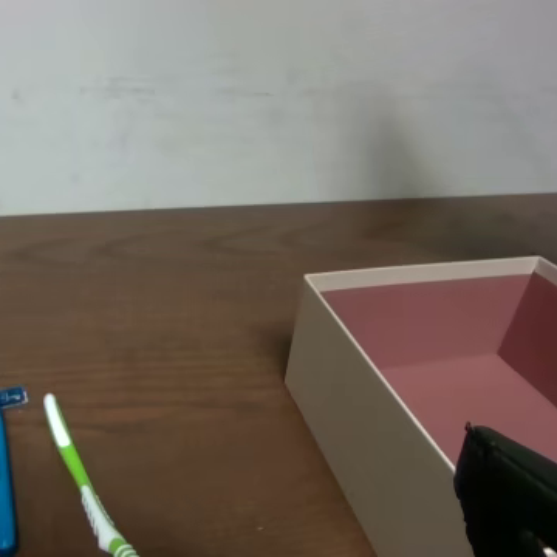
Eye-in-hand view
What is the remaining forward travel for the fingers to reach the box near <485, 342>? 0.265 meters.
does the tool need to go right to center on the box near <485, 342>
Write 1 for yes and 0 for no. 1
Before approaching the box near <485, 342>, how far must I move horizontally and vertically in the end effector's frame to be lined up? Right by 0.220 meters / down by 0.148 meters.
